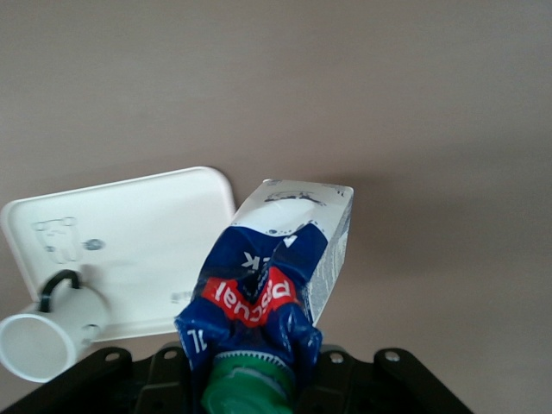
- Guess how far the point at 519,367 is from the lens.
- I'd say 46.0 cm.
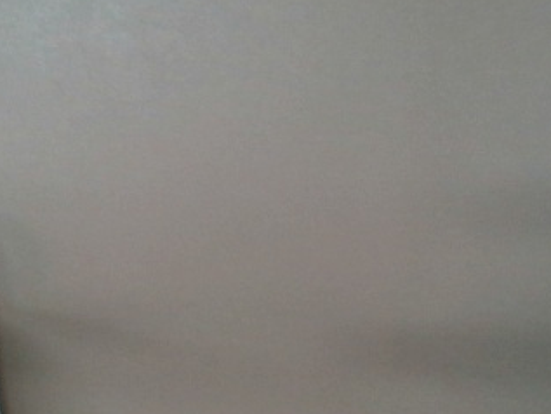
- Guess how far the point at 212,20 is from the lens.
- I'd say 42.5 cm.
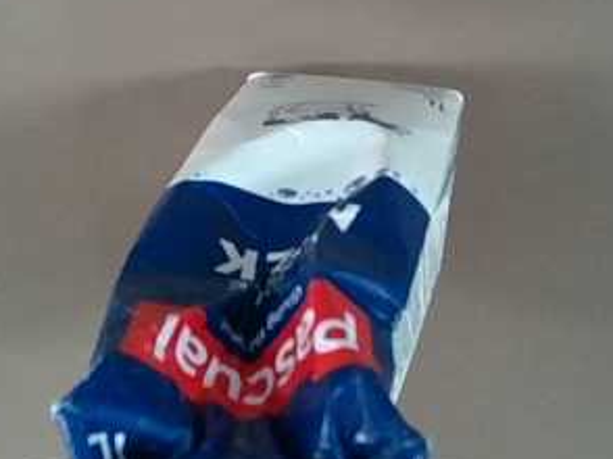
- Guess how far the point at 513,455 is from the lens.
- I'd say 39.6 cm.
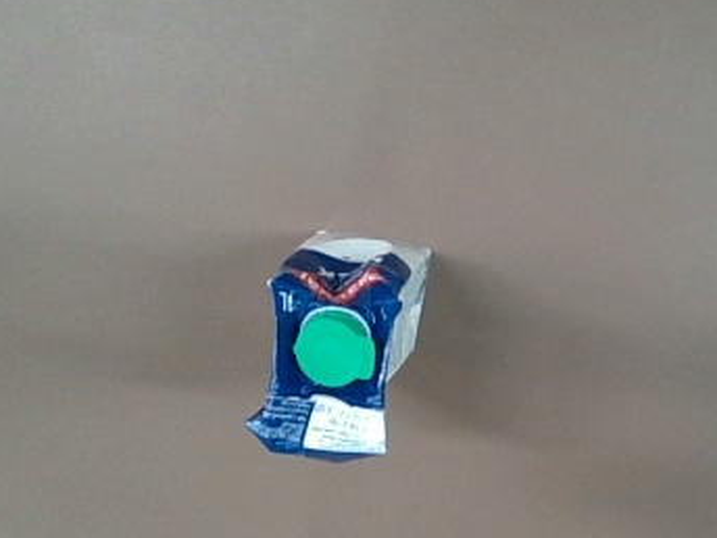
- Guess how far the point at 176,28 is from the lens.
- I'd say 52.9 cm.
